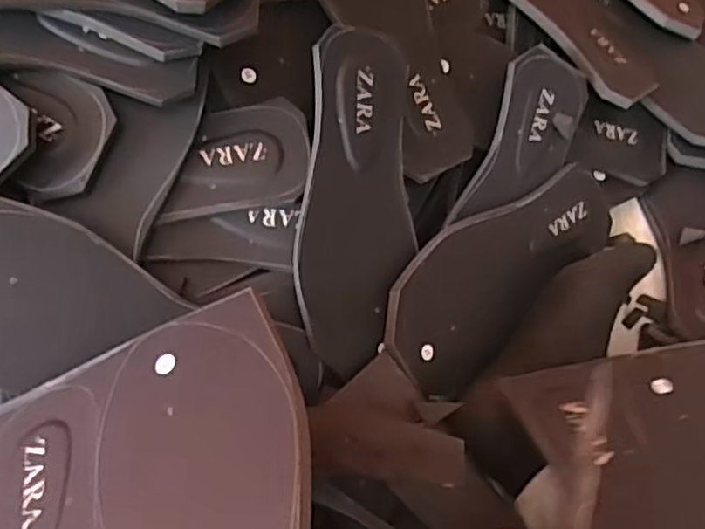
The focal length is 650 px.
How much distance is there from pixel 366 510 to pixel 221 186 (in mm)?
236

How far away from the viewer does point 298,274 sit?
43.8cm

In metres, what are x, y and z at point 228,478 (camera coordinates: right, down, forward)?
(-0.054, 0.093, 0.284)

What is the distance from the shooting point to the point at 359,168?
466mm

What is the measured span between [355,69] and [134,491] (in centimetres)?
31.0

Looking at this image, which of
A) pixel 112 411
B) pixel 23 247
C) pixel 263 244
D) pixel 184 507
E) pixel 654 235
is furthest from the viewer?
pixel 654 235

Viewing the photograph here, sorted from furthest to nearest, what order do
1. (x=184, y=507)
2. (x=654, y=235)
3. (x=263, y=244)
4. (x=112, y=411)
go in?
(x=654, y=235)
(x=263, y=244)
(x=112, y=411)
(x=184, y=507)

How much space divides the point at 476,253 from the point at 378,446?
0.570ft

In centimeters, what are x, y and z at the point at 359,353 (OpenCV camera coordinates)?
(0.5, 6.2, 45.8)

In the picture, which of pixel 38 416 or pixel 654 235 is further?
pixel 654 235

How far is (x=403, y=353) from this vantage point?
456mm

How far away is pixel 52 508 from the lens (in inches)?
12.19

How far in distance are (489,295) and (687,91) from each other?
0.29 meters

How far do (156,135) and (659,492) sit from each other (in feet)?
1.30

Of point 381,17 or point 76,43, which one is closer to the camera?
point 76,43

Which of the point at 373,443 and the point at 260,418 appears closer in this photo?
the point at 260,418

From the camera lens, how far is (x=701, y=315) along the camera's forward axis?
544mm

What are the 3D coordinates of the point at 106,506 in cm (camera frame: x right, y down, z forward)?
(-11.3, 11.1, 29.9)

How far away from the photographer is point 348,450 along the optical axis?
392 millimetres

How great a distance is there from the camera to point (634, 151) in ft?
1.96

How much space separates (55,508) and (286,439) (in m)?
0.12

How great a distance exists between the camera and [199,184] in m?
0.45

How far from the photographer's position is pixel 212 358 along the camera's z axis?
12.70 inches
